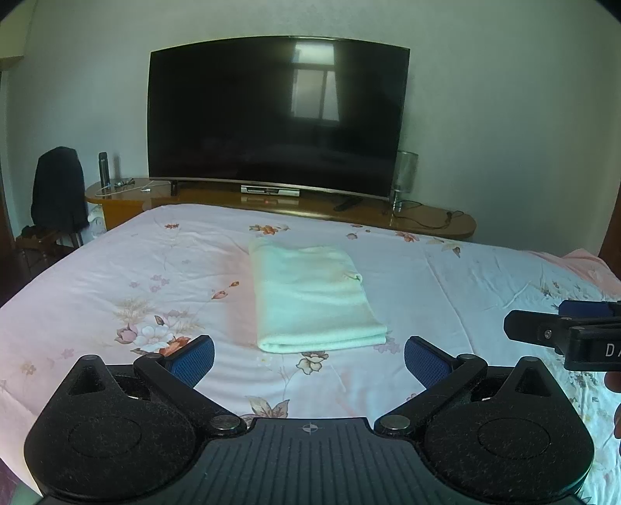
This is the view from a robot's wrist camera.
closest between the spot at pixel 423,370 and the spot at pixel 77,237 = spot at pixel 423,370
closest between the spot at pixel 491,138 and the spot at pixel 181,405 = spot at pixel 181,405
closest between the spot at pixel 172,229 and the spot at pixel 232,24 = spot at pixel 172,229
distance the spot at pixel 491,138 to the spot at pixel 423,370 (mm) = 1603
the spot at pixel 390,92 depth estimate (mm) = 1001
